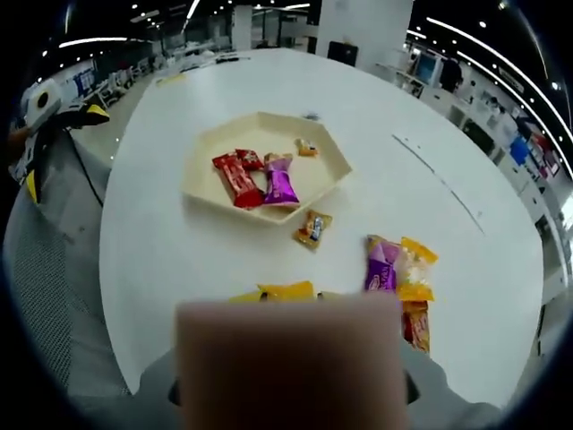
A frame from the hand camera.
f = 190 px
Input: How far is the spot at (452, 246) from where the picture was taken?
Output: The depth is 8 in.
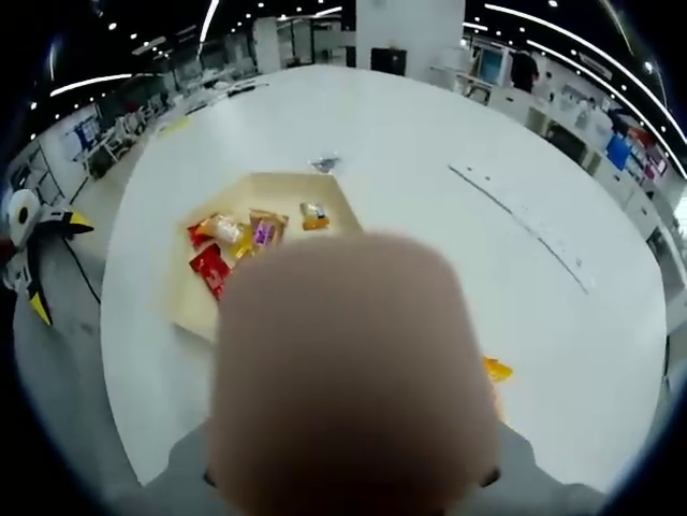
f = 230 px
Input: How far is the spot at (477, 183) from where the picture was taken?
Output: The depth is 11 in.
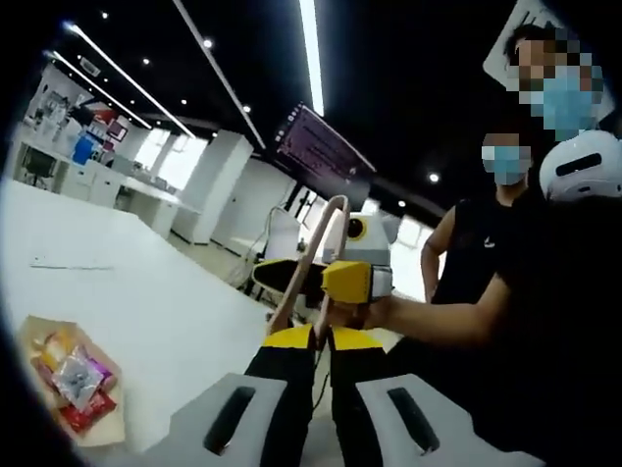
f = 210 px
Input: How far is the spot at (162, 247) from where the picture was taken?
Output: The depth is 29 in.
